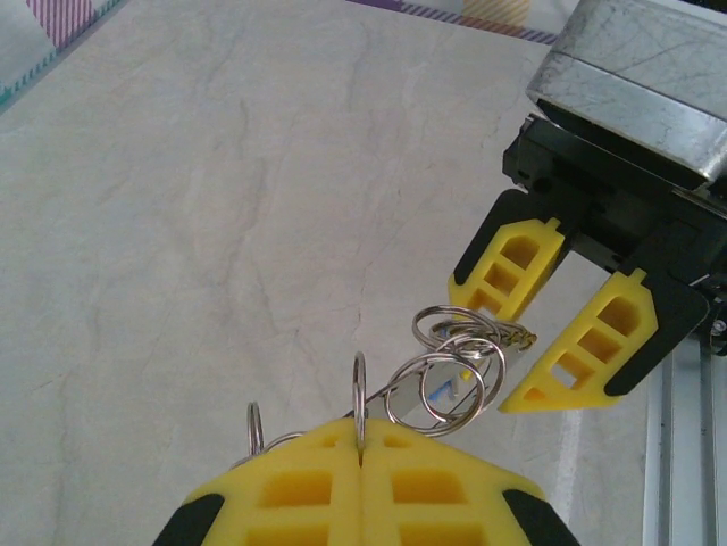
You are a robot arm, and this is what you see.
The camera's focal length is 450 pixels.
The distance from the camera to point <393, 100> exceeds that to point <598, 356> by 37.0 centimeters.
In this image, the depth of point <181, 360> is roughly 35.9 centimeters.
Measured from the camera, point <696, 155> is 9.0 centimeters away.
